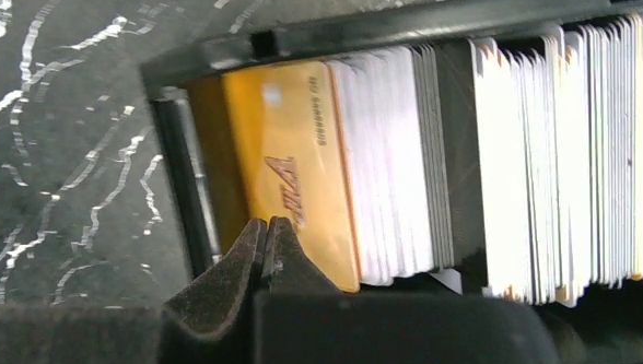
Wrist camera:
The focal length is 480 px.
Could you estimate how much farther pixel [106, 155] is from the camera than pixel [279, 53]? Answer in m. Around 0.066 meters
Depth ordering question: pixel [236, 117] in front of pixel [290, 351] relative to the camera? Reply YES or NO. NO
How far do you reckon pixel [236, 117] is from pixel [279, 53]? Answer in m. Around 0.042 meters
So is pixel [425, 202] further from the camera than 0.4 meters, would you say? Reply YES or NO. NO
How far away from the viewer does pixel [530, 255] sit? Answer in m. Around 0.193 meters
Now find how far pixel [425, 202] is from pixel [530, 255]. Answer in m. Around 0.046 meters
Need depth of pixel [128, 15] from the camera. Answer in m. Around 0.197 meters
